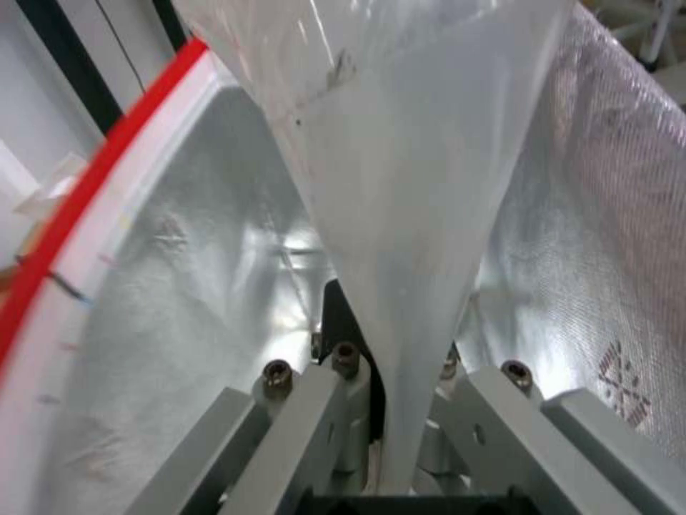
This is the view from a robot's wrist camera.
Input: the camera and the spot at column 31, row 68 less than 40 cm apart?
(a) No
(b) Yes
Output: a
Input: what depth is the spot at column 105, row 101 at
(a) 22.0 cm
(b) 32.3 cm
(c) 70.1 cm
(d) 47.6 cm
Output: c
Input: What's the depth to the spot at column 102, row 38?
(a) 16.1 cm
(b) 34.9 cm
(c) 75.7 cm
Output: c
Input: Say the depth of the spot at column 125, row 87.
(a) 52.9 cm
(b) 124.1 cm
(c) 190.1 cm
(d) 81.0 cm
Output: d
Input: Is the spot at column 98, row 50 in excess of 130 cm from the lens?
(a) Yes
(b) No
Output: b
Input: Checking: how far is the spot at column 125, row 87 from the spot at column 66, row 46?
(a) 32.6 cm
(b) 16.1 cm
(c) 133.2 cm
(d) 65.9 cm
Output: b
